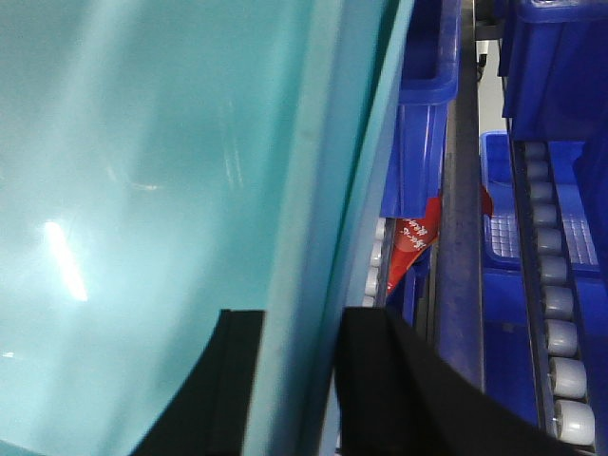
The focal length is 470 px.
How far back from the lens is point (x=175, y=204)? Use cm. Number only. 20.8
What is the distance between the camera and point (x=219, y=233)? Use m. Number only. 0.205
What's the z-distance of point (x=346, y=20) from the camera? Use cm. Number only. 10.2
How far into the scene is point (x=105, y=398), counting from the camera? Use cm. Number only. 19.9
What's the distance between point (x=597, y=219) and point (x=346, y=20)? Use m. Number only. 0.453
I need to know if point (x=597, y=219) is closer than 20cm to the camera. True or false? false
